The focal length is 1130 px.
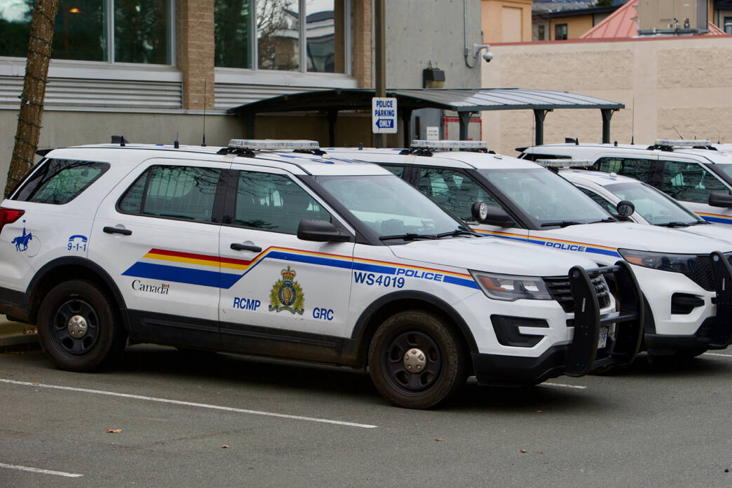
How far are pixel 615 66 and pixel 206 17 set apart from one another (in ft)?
76.7

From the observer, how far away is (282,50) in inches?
815

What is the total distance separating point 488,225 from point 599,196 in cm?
214

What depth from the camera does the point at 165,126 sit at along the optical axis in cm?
1853

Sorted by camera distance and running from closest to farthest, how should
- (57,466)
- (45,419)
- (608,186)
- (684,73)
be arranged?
(57,466), (45,419), (608,186), (684,73)

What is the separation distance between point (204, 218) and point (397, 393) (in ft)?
7.00

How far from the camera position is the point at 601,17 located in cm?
7402

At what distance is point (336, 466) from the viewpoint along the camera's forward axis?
6.68 m

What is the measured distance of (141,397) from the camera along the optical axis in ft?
28.6

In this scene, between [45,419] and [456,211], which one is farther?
[456,211]

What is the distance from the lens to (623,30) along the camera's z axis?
4958 cm

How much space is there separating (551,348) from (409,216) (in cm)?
173

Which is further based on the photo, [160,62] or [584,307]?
[160,62]

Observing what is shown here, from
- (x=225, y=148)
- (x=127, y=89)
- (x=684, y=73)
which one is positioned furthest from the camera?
(x=684, y=73)

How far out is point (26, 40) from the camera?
55.1ft

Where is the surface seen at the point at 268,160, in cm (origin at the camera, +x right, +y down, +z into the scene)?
(-78, -67, 907)

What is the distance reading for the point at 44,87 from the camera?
1345cm

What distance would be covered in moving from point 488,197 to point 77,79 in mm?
8974

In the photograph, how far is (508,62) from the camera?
133 ft

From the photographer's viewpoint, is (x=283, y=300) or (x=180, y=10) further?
(x=180, y=10)

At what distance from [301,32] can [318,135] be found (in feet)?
6.47

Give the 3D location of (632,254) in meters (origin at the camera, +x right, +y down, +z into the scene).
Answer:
(2.37, 0.09, 10.00)

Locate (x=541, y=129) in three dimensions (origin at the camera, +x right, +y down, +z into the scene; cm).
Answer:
(308, -201, 1984)
